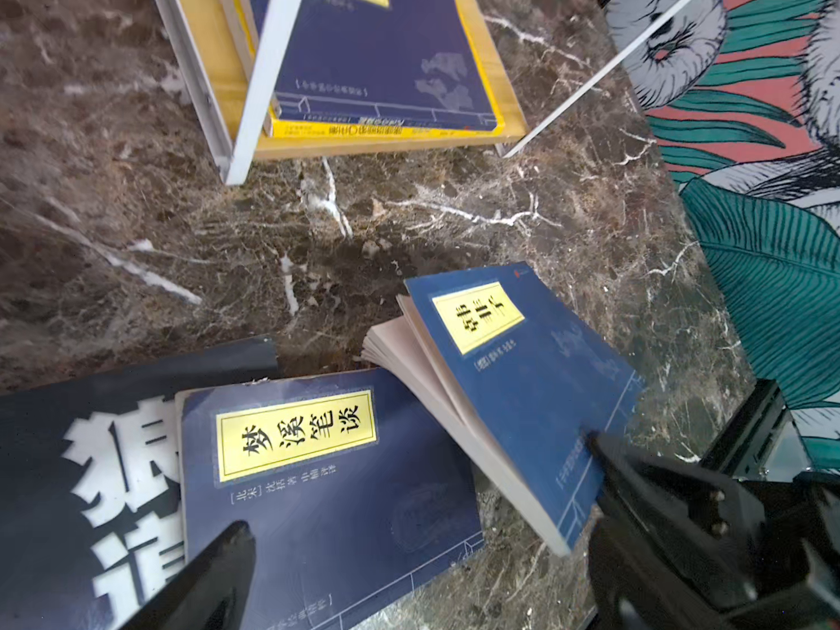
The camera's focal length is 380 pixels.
The lateral shift required before the jaws line up with the navy book at (326,459) is 5.1 cm to the left.
The side of the gripper that the yellow label at (269,438) is on is the left.
The axial distance from the jaws to the navy book at (326,459) is 10.3 cm.
The remaining forward travel before the fingers are even with the yellow label at (269,438) is 9.5 cm.
